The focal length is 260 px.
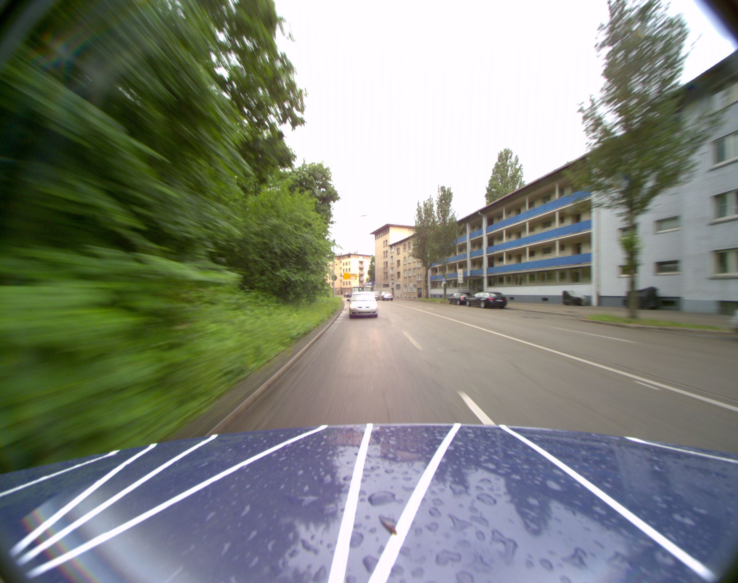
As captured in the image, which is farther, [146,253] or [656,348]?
[656,348]

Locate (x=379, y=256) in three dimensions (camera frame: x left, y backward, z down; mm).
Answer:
(-2400, -72359, -10414)

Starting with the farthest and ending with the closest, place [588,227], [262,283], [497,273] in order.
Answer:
[497,273] → [588,227] → [262,283]

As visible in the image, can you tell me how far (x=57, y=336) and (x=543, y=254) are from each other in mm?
32014

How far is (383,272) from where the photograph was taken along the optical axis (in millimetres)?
69674

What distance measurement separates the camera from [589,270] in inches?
864

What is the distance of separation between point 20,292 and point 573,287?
92.7 feet

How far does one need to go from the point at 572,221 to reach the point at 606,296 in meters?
7.86

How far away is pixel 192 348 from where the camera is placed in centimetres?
315

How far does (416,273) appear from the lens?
176 ft

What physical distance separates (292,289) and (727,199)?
23.1 m

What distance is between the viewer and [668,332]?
951 centimetres

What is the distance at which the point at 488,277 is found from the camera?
3334cm

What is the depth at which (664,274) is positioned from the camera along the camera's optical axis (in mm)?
16203

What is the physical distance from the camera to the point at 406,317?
16098 mm

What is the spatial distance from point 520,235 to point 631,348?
2625cm

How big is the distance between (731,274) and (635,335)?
8249 millimetres

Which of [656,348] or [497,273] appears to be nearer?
[656,348]

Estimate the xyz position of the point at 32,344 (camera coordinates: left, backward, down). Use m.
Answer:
(2.03, -1.55, 0.30)

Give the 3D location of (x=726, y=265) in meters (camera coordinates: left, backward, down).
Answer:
(-17.97, -13.09, -1.46)

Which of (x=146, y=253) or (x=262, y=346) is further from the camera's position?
(x=262, y=346)

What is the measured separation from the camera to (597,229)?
65.0 ft

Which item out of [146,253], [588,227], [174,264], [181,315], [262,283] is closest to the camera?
[146,253]
